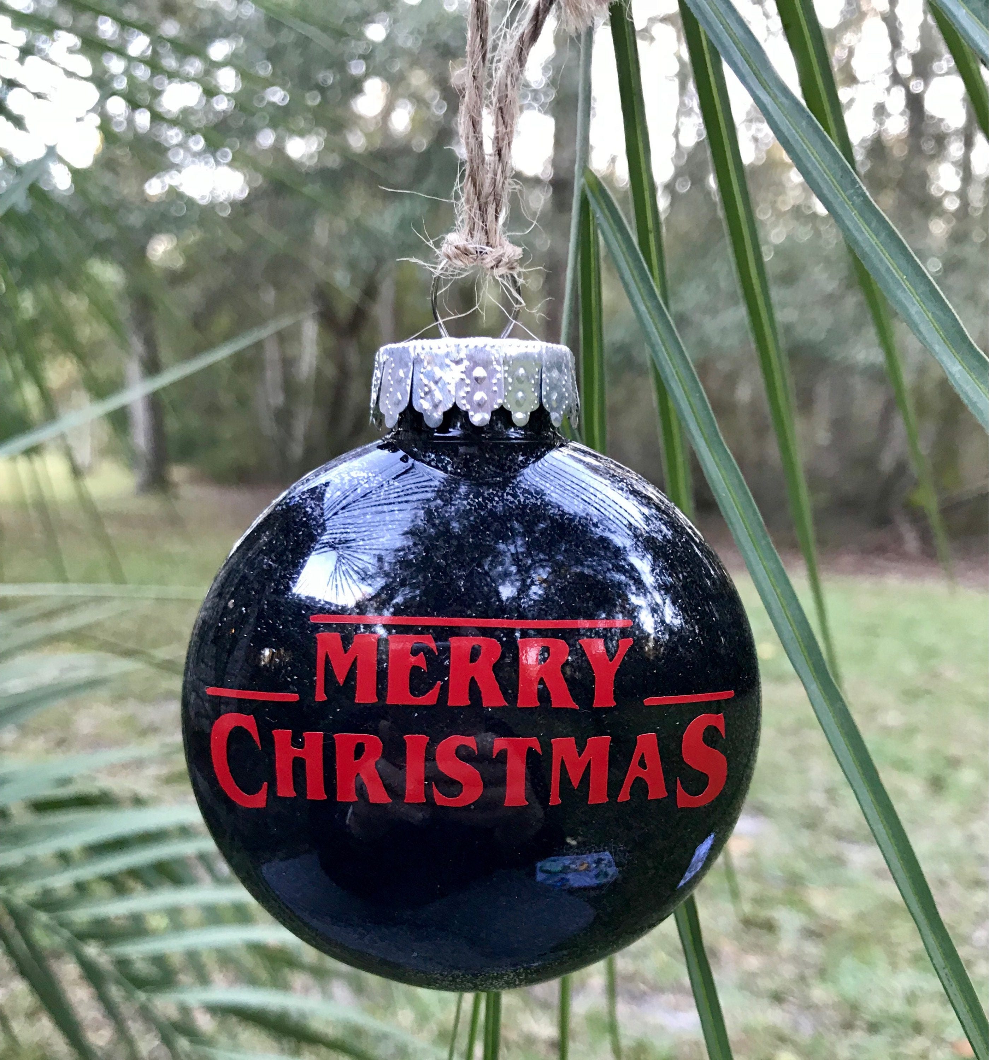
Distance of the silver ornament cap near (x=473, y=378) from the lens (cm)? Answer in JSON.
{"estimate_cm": 23.7}

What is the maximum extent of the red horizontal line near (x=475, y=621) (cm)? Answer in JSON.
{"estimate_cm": 4.4}

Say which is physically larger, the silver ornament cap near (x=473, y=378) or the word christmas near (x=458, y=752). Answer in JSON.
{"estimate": "word christmas"}

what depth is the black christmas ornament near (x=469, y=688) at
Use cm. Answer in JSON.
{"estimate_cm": 22.0}

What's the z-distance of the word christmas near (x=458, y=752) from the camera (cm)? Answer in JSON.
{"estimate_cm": 22.0}

